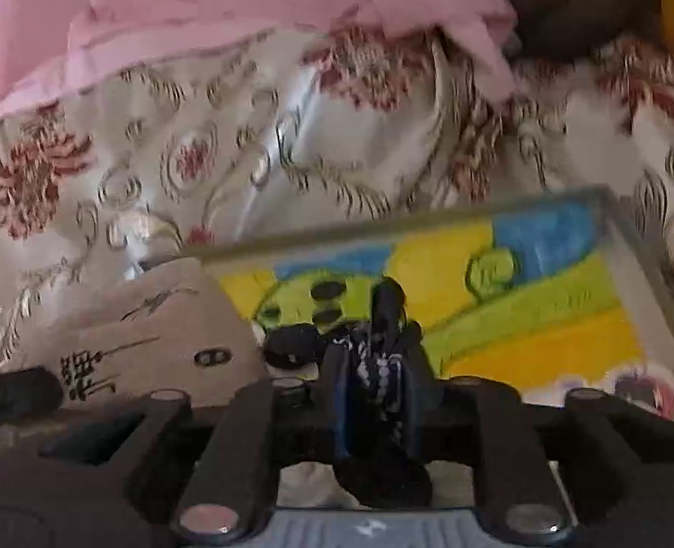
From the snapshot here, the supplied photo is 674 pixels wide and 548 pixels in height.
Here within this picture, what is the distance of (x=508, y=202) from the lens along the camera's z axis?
13.83 inches

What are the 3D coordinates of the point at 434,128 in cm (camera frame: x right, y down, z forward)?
(8.1, -12.0, 44.5)

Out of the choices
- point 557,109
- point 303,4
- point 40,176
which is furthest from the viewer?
point 303,4

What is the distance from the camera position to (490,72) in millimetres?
485

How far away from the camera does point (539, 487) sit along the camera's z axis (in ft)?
0.204

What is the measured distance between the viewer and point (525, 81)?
497 mm

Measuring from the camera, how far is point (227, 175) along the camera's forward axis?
0.448 metres

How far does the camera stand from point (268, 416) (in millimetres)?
84

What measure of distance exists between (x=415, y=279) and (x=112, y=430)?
0.287m

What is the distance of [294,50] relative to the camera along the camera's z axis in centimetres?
50.7

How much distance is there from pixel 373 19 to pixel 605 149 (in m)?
0.305

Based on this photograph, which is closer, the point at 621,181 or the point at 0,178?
the point at 621,181

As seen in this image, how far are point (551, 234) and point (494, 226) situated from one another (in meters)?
0.039

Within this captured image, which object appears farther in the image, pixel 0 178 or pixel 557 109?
pixel 0 178

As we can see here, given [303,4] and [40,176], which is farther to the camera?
[303,4]

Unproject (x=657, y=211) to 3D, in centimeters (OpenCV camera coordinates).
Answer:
(17.3, -3.1, 26.3)

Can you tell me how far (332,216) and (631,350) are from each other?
24.0 centimetres

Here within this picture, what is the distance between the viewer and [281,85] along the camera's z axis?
470 millimetres

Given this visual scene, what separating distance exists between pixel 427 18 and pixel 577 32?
0.509 feet

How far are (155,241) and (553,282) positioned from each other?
308 millimetres

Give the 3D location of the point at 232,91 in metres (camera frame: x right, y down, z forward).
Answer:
(-0.101, -0.170, 0.497)

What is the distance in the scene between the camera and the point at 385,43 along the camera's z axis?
20.25 inches

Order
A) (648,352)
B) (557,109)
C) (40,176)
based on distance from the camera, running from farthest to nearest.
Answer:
(40,176)
(557,109)
(648,352)
